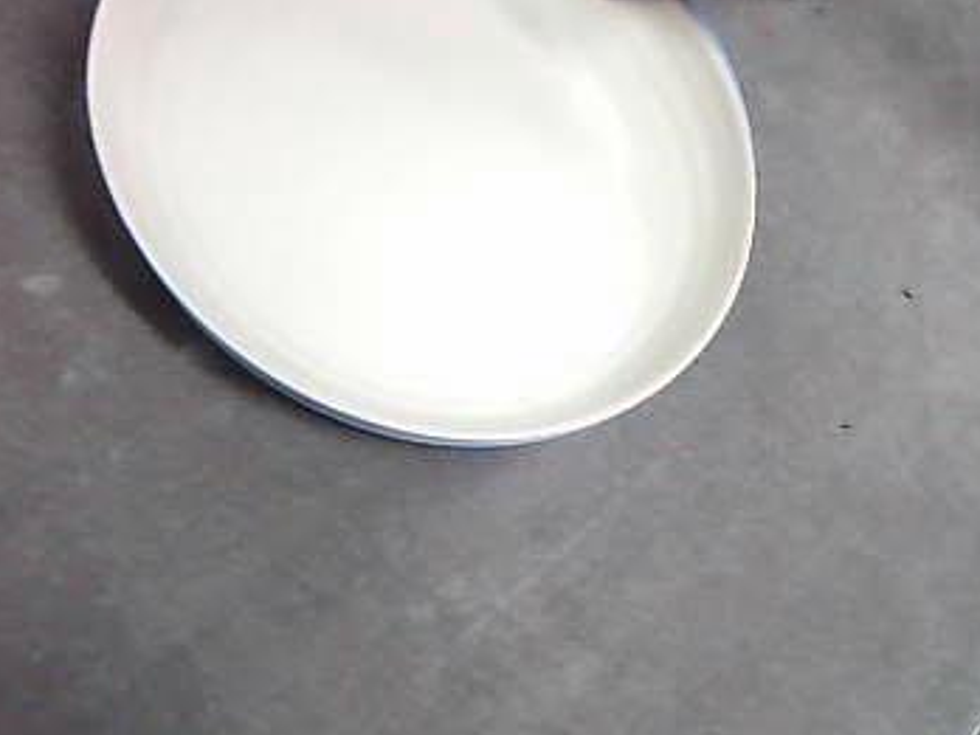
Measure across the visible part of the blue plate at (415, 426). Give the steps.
Actual size ≈ 22.5 cm
Opposite edges: (94, 152), (753, 152)
Apparent size = 753 − 94 = 659 px
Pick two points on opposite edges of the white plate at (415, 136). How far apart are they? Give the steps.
Actual size ≈ 22.5 cm
Opposite edges: (94, 152), (753, 152)
Apparent size = 753 − 94 = 659 px
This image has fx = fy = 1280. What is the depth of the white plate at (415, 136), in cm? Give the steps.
Distance from the camera = focal length × actual size ÷ apparent size = 1280 × 22.5 ÷ 659 = 43.7 cm
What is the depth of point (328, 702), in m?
0.349
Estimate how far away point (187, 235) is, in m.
0.373
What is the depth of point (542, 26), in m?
0.470
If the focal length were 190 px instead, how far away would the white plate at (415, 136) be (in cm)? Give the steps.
Distance from the camera = focal length × actual size ÷ apparent size = 190 × 22.5 ÷ 659 = 6.5 cm
